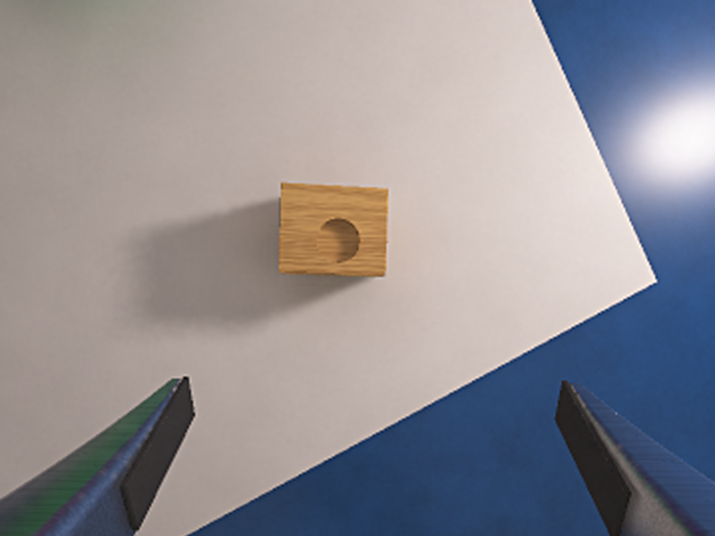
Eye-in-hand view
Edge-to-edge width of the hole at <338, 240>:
2.8 cm
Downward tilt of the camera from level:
84 deg
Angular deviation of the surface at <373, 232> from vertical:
90 deg
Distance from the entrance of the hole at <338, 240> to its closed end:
0.7 cm
